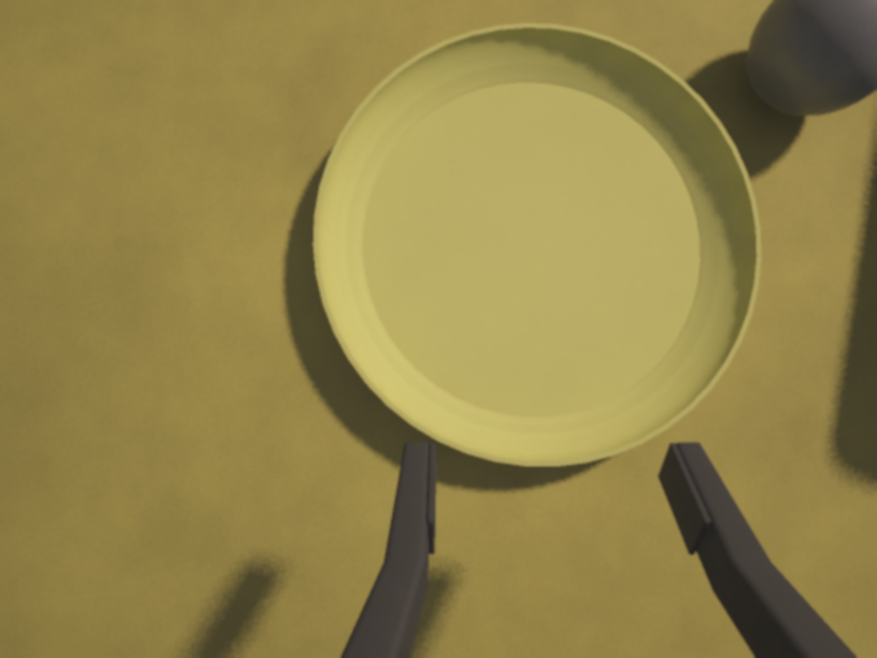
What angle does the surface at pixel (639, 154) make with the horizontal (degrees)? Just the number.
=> 0
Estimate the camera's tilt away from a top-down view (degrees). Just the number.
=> 6
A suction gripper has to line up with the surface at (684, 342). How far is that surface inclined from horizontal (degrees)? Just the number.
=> 29
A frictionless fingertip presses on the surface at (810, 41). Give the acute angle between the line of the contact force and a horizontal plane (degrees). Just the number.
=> 38
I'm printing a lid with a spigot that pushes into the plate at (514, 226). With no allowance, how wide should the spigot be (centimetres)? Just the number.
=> 13.8
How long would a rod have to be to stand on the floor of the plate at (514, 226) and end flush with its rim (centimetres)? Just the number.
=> 1.1
